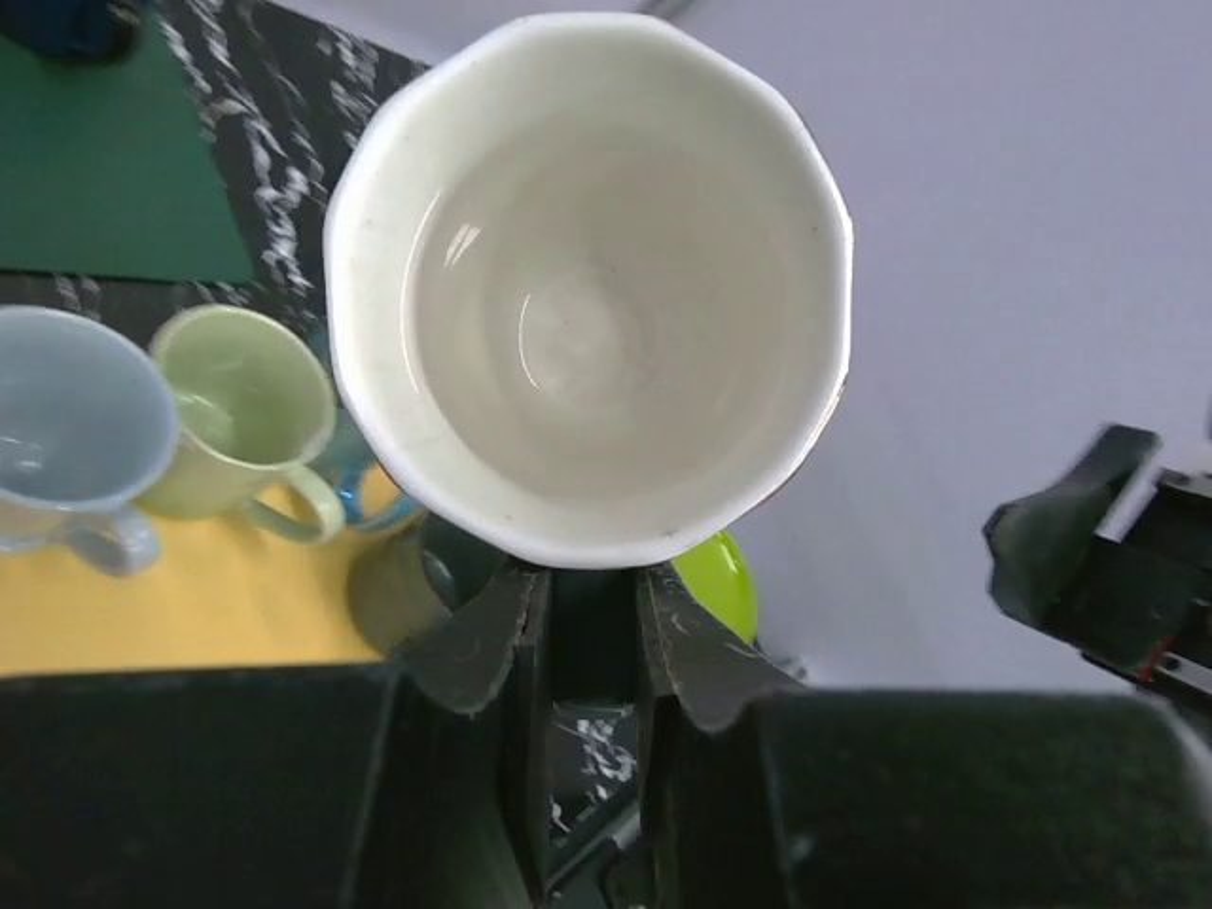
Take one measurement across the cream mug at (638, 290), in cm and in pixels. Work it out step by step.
Physical span ≈ 7.7 cm
Edge pixels: (328, 290), (849, 290)
Span in pixels = 849 - 328 = 521 px
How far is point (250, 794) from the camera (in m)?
0.030
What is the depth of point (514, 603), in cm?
10.3
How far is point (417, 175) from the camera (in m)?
0.108
